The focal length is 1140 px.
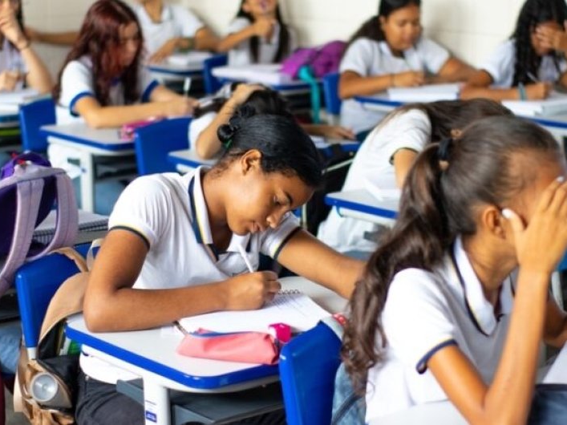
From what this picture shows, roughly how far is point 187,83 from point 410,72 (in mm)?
1028

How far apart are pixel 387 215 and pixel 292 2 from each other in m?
3.79

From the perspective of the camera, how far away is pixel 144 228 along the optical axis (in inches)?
84.9

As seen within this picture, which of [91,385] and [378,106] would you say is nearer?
[91,385]

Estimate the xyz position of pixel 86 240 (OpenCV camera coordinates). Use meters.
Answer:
(-0.49, 0.07, 2.82)

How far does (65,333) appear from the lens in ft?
7.31

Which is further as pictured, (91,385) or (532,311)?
(91,385)

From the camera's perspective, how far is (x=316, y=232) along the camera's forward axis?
371cm

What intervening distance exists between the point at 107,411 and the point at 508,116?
94cm

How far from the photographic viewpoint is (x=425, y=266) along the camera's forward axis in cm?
170

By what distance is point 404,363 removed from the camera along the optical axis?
1678 millimetres

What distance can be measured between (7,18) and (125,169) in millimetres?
1469

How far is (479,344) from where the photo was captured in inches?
68.9

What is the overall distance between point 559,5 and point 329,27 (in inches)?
69.1

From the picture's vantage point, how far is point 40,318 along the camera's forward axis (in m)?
2.30

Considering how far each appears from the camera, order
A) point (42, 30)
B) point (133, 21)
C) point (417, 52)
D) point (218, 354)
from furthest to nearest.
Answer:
point (42, 30), point (417, 52), point (133, 21), point (218, 354)

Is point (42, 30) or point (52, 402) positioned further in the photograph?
point (42, 30)

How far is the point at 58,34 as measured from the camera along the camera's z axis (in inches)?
281

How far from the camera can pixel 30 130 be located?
4.57m

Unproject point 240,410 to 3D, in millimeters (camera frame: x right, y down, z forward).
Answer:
(-76, 348, 2000)

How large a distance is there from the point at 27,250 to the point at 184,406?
689 mm

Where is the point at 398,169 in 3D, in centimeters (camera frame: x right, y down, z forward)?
(32, -12, 314)

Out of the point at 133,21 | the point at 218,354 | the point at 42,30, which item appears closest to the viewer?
the point at 218,354
